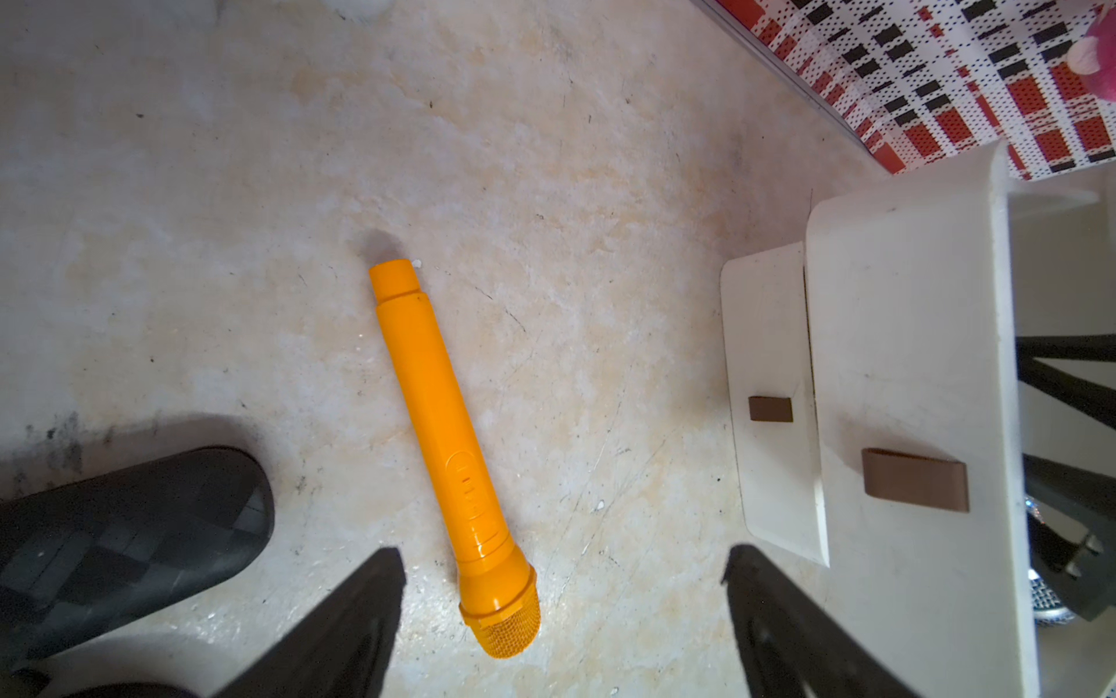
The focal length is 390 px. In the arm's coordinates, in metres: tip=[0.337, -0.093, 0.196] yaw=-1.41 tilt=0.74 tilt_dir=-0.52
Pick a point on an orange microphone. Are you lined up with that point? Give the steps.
Orange microphone: pixel (443, 435)
Spot straight below the gripper: (432, 457)
Offset right in the image ≈ 0.006 m
Offset up in the image ≈ 0.012 m
Image right, in the arm's axes = (cos(yaw), sin(yaw)) = (cos(-1.41), sin(-1.41)) = (0.160, -0.987)
Image up, in the arm's axes = (-sin(yaw), cos(yaw)) = (0.987, 0.160)
Move = offset right × image right + offset up × image up = 0.006 × (0.160, -0.987) + 0.012 × (0.987, 0.160) = (0.013, -0.004) m
Target = tip + move = (0.337, -0.093) + (0.013, -0.004) = (0.350, -0.097) m
Length of the move = √(0.013² + (-0.004)²) = 0.014 m
Lined up (within 0.02 m)? 0.014 < 0.02, so yes
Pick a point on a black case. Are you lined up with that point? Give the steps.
Black case: pixel (133, 519)
Spot straight below the gripper: (432, 457)
Offset right in the image ≈ -0.121 m
Offset up in the image ≈ -0.012 m
Image right, in the arm's axes = (cos(yaw), sin(yaw)) = (cos(-1.41), sin(-1.41)) = (0.160, -0.987)
Image up, in the arm's axes = (-sin(yaw), cos(yaw)) = (0.987, 0.160)
Move = offset right × image right + offset up × image up = -0.121 × (0.160, -0.987) + (-0.012) × (0.987, 0.160) = (-0.031, 0.118) m
Target = tip + move = (0.337, -0.093) + (-0.031, 0.118) = (0.306, 0.025) m
Length of the move = √((-0.031)² + 0.118²) = 0.122 m
Lined up (within 0.02 m)? 0.122 ≥ 0.02, so no
